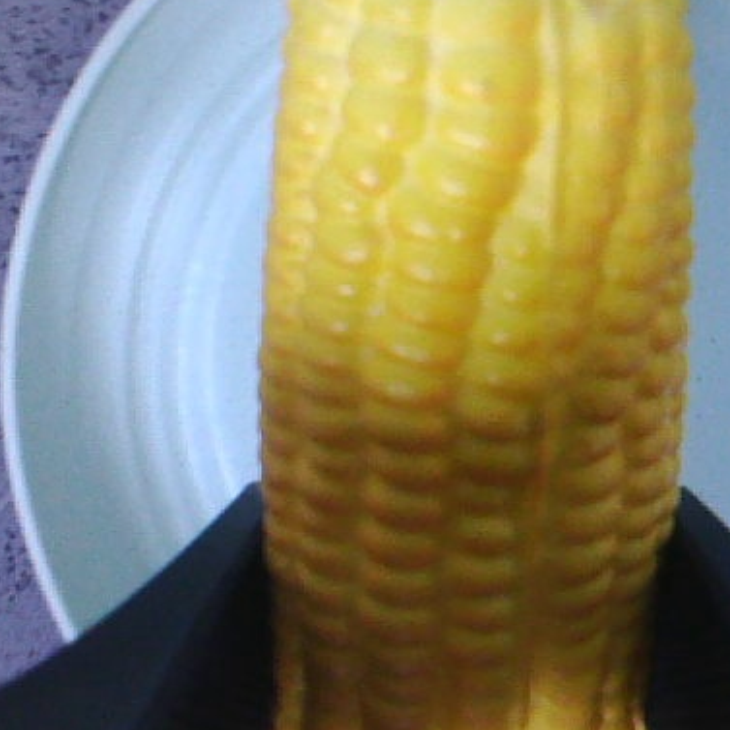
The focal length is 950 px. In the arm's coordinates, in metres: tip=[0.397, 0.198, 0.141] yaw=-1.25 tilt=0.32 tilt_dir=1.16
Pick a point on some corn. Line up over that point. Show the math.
Corn: at (479, 254)
Spot straight below the gripper: (475, 553)
Error right in the picture ≈ 0.006 m
Error up in the picture ≈ 0.041 m
Picture right, in the arm's axes = (cos(yaw), sin(yaw)) = (cos(-1.25), sin(-1.25)) = (0.315, -0.949)
Picture up, in the arm's axes = (-sin(yaw), cos(yaw)) = (0.949, 0.315)
Move = error right × picture right + error up × picture up = 0.006 × (0.315, -0.949) + 0.041 × (0.949, 0.315) = (0.041, 0.007) m
Target = tip + move = (0.397, 0.198) + (0.041, 0.007) = (0.438, 0.205) m
Length of the move = √(0.041² + 0.007²) = 0.042 m
Lined up already (within 0.02 m)? 0.042 ≥ 0.02, so no
